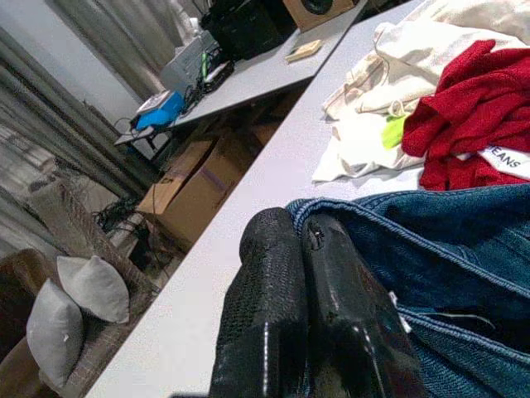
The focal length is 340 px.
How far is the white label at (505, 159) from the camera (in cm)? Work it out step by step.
True size ~ 2.3 cm
Edge pixels: (502, 173), (508, 149)
Apparent size = sqrt((508 - 502)**2 + (173 - 149)**2) = 25 px
Distance = focal length * true size / apparent size = 340 * 2.3 / 25 = 31.3 cm
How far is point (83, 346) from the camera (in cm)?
105.1
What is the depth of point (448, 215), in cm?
12.5
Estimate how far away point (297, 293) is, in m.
0.062
